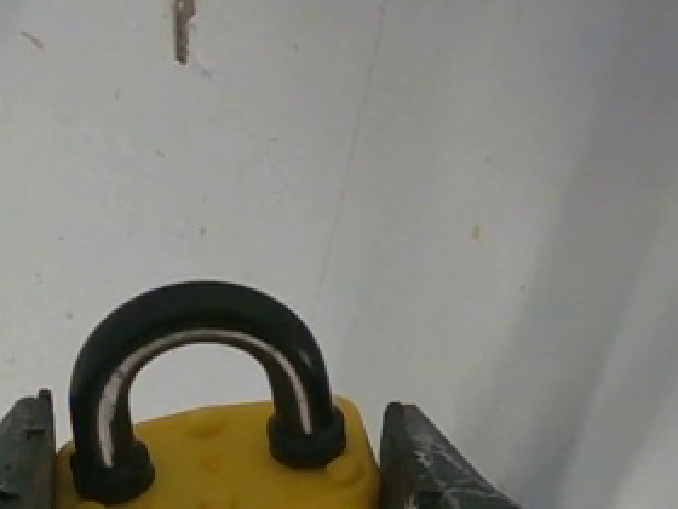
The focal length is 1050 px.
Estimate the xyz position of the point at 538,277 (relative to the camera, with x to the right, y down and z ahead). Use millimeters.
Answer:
(83, 10, 448)

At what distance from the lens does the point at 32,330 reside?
0.30 m

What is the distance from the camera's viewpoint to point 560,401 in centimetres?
49.3

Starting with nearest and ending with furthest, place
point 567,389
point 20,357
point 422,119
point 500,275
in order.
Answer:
point 20,357 → point 422,119 → point 500,275 → point 567,389

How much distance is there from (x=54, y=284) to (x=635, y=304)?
297 millimetres

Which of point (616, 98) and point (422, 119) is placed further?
point (616, 98)

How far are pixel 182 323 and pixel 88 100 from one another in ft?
0.59

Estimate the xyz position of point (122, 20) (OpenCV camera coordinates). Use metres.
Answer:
(-0.061, -0.065, 0.289)

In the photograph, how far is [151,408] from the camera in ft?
1.13

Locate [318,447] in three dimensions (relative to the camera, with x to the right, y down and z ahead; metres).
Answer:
(-0.003, 0.026, 0.139)

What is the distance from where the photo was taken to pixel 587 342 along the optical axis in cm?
48.9

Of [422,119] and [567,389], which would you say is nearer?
[422,119]

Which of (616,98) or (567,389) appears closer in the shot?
(616,98)

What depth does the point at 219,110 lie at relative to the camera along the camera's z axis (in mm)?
319

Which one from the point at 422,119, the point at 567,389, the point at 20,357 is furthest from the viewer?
the point at 567,389

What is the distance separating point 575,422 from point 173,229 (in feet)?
0.86

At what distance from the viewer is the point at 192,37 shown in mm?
305

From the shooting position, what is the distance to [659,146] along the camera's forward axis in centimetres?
46.6

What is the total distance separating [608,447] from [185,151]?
313 mm

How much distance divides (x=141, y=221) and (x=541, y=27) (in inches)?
6.73

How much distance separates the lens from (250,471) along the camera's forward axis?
0.14m

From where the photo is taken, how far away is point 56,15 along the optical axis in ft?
0.91

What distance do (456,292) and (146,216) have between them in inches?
5.85
